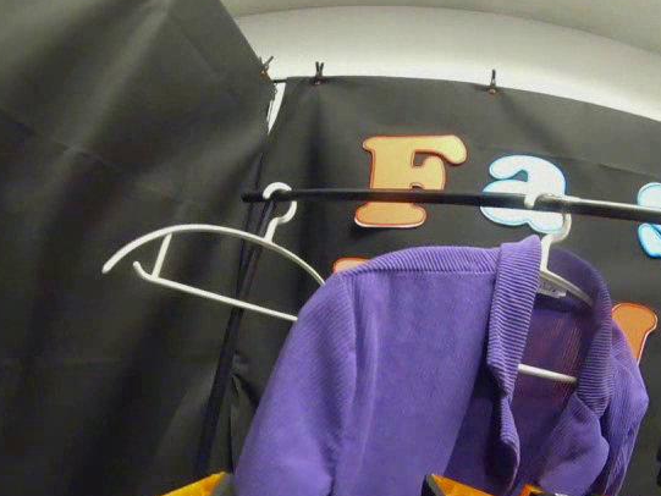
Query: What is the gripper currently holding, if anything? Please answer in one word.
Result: Nothing
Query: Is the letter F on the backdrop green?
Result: No, the letter F is orange.
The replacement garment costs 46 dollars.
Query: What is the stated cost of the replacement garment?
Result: 46 dollars
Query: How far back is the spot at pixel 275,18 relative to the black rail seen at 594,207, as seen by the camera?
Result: 165.3 cm.
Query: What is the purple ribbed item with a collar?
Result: A corduroy jacket or shirt
